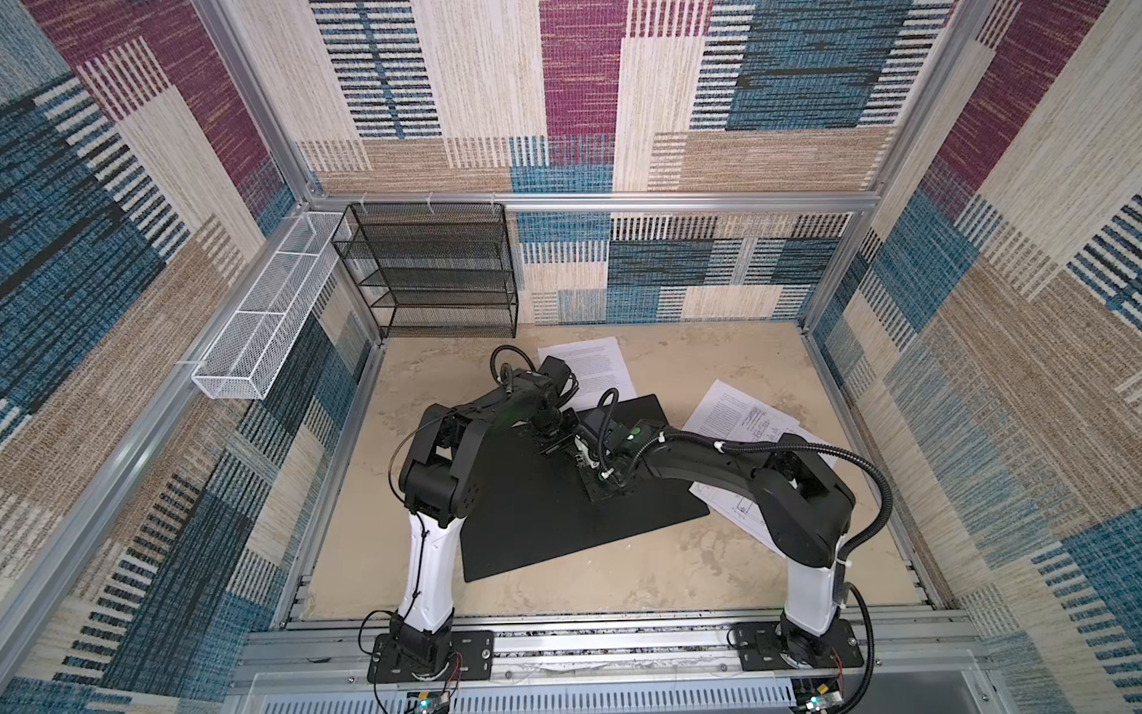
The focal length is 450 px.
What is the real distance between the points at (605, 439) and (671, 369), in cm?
47.7
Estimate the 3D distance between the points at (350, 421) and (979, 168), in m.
1.345
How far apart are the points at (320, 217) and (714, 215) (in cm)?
86.4
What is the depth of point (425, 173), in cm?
92.8
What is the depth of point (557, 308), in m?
1.237
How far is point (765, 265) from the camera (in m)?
1.138
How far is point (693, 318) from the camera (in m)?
1.268
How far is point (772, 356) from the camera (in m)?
1.166
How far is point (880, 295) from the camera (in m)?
0.981
